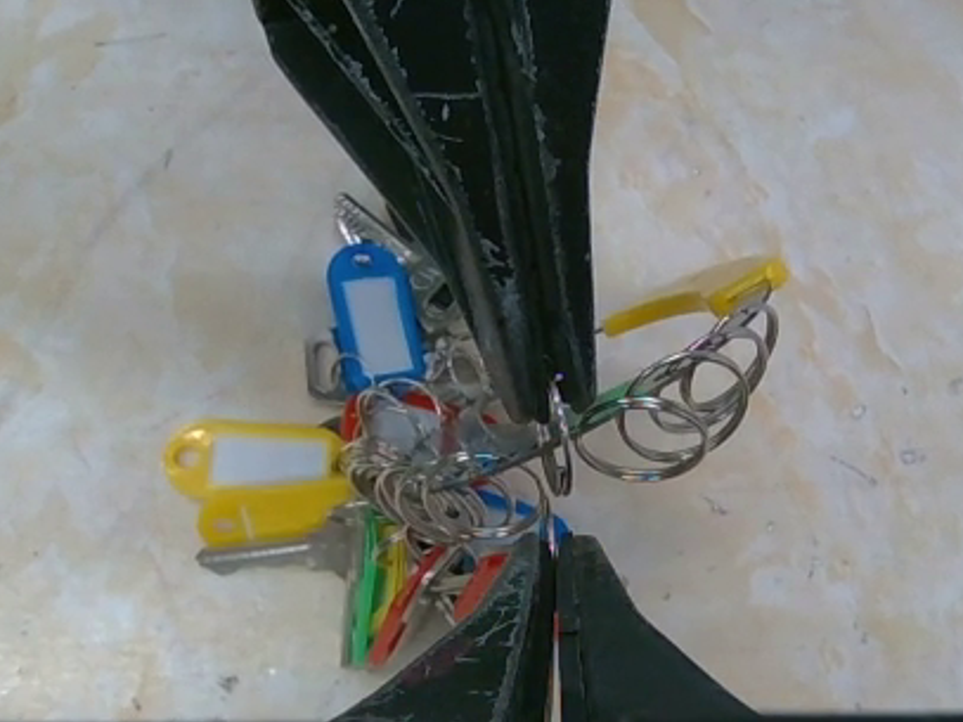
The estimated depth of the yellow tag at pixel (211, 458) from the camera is 24.6 cm.
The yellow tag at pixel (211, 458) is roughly 1.7 cm across.
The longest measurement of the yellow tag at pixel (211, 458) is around 4.4 cm.
